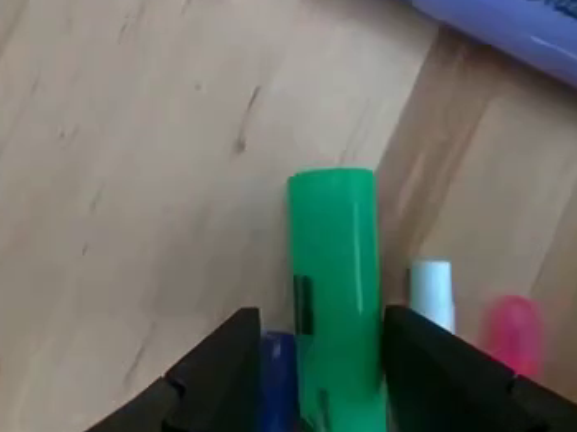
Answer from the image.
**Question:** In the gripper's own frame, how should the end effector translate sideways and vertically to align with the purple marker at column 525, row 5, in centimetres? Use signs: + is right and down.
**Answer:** [3.8, -6.2]

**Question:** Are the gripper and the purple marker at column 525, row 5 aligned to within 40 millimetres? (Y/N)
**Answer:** N

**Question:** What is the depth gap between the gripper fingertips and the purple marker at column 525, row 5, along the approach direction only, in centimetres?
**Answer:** 1.8

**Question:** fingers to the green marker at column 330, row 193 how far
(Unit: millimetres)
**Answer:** 30

